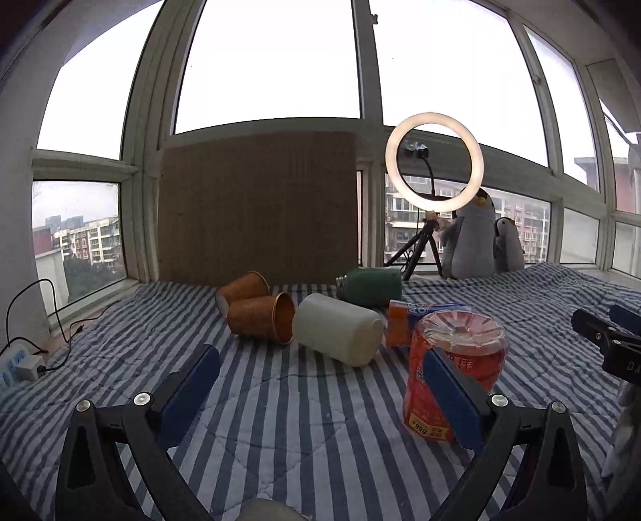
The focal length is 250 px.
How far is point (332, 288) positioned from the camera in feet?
1.844

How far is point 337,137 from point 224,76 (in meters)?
0.449

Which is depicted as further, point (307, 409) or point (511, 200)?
point (511, 200)

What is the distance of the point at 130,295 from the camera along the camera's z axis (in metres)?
0.506

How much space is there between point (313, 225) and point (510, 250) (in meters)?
0.642

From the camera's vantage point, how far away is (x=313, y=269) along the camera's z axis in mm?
614

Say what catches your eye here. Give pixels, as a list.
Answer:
- red wrapped cup (457,360)

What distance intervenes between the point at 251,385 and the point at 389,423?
5.99 inches

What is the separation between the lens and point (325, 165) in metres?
0.580

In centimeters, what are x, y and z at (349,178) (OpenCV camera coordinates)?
(7.0, -23.8, 58.8)

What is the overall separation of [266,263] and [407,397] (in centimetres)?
49.2

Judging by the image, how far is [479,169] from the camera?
0.446 m

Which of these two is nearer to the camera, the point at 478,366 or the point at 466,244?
the point at 478,366

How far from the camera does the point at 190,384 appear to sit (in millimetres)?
77

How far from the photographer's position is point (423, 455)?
0.482ft

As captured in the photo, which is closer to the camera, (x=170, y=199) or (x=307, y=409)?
(x=307, y=409)

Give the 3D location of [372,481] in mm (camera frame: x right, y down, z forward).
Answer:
(38, 153, 131)

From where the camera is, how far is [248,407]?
0.212 metres
